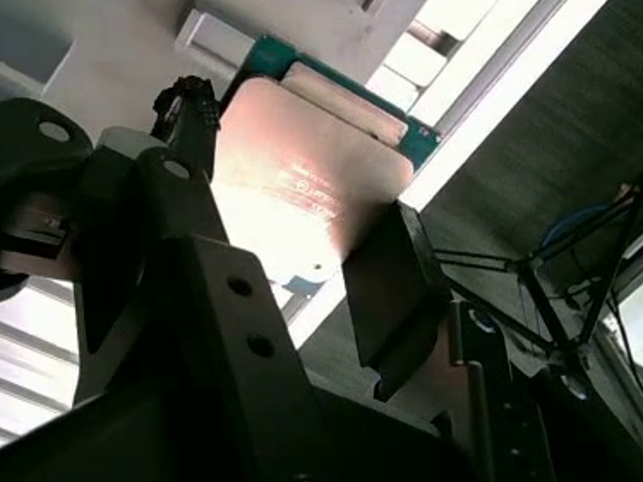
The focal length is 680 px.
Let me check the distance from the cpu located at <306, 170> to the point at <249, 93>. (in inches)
0.9 inches
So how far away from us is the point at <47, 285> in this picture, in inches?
12.9 inches
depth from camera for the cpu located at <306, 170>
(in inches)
5.8 inches
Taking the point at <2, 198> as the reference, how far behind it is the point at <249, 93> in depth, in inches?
1.6 inches
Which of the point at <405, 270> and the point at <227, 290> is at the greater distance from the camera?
The point at <405, 270>
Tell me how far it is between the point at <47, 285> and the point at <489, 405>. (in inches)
11.0 inches
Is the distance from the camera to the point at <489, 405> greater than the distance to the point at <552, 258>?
No
